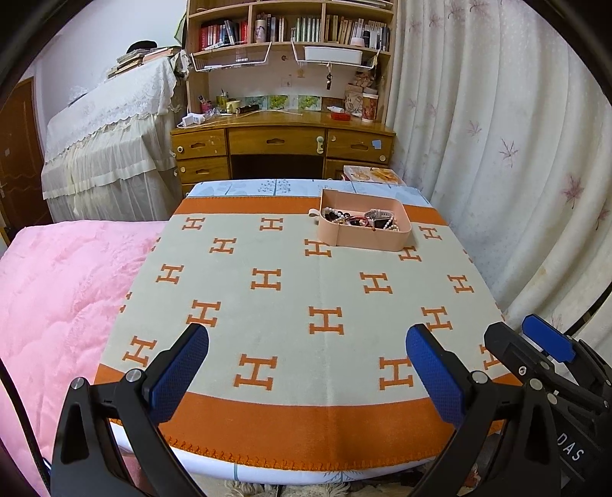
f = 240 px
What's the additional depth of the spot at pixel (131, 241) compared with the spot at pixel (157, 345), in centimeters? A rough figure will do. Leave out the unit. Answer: 34
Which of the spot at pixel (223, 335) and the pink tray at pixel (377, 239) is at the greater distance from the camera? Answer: pink tray at pixel (377, 239)
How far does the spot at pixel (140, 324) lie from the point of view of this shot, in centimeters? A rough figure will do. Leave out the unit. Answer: 28
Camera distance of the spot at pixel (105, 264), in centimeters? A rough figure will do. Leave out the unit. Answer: 53
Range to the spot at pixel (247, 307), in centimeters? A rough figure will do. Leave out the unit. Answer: 32
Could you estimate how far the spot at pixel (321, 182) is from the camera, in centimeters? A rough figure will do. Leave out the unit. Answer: 62
